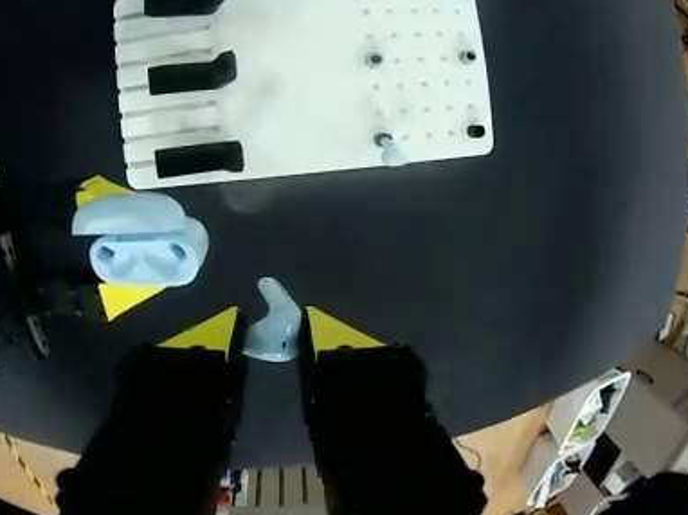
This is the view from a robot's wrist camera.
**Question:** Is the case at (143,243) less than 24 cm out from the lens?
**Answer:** Yes

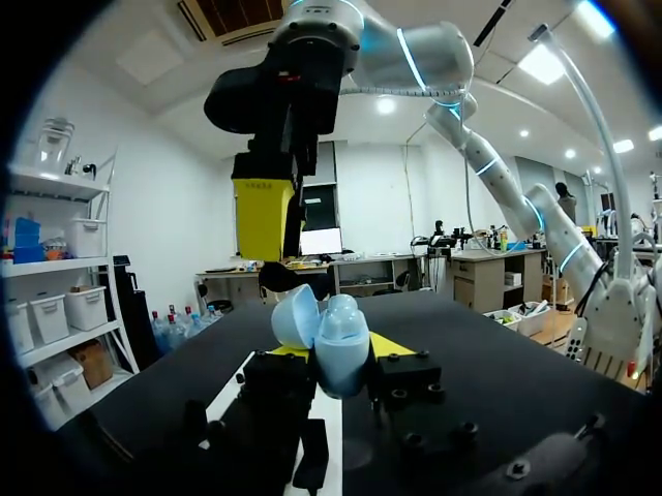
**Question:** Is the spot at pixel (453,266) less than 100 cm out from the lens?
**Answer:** No

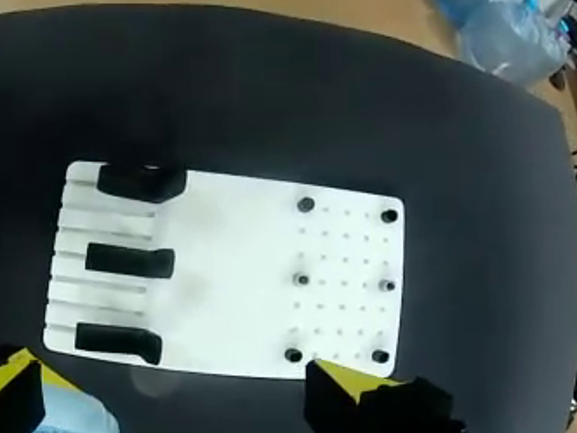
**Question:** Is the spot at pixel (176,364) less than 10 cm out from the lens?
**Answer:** No

